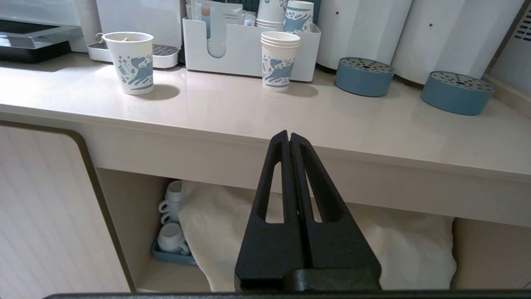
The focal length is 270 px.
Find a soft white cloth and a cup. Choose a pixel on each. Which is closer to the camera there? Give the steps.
Soft white cloth: at (408, 236), depth ≈ 63.5 cm
Cup: at (130, 45), depth ≈ 41.3 cm
Compare the depths: 41.3 < 63.5
Answer: cup
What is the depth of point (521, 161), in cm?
39.5
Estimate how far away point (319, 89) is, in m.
0.573
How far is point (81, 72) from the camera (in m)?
0.532
